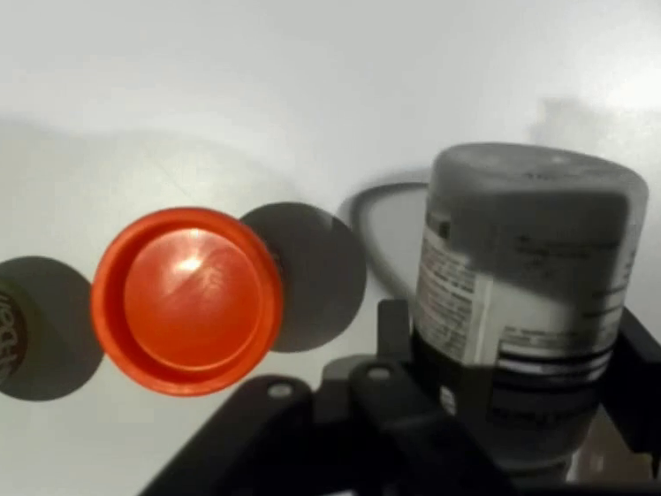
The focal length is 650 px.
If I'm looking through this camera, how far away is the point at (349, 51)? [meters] approx. 0.219 meters
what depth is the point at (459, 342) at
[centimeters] approx. 13.6 centimeters
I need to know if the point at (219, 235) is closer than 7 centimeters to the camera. no
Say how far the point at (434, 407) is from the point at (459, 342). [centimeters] approx. 3.2 centimeters
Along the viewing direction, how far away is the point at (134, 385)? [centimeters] approx. 23.9 centimeters
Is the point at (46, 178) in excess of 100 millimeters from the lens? yes
